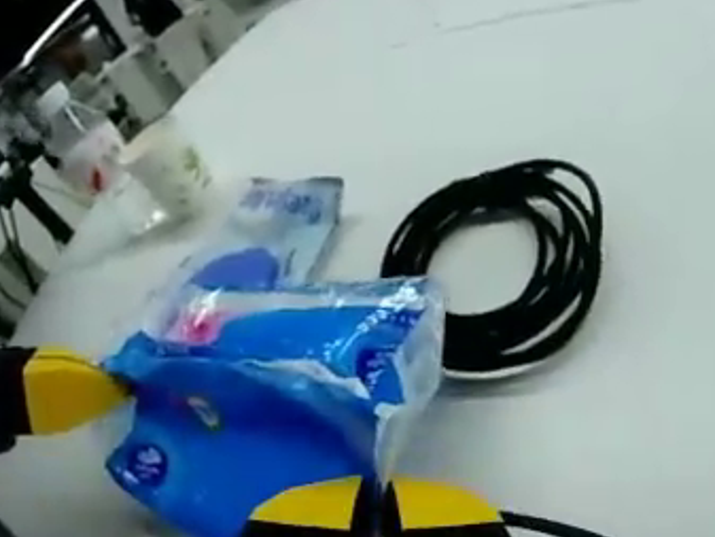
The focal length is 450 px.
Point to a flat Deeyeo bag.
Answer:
[270,228]

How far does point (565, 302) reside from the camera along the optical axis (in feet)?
0.574

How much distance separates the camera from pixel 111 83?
11.585 ft

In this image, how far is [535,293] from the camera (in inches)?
7.33

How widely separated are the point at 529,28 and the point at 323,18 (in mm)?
471

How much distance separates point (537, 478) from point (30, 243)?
2033mm

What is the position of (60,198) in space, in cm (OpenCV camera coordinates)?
(-131.7, -30.6, 166.5)

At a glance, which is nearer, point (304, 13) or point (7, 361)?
point (7, 361)

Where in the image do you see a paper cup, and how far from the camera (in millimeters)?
(170,177), 359 millimeters

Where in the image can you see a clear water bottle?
(90,149)

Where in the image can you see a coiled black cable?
[503, 266]

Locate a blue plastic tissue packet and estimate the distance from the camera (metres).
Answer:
[281,372], 0.128 metres

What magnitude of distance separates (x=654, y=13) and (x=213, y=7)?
10.862 ft

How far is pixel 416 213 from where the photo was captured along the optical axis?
0.236 meters

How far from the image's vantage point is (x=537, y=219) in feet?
0.692

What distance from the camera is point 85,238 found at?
516 millimetres

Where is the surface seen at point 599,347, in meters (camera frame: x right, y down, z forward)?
(0.100, 0.033, 0.165)

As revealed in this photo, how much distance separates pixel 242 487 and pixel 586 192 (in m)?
0.216

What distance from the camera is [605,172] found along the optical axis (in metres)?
0.222

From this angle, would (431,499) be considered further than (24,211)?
No

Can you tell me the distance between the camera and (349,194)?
309 mm

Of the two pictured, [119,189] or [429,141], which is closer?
[429,141]
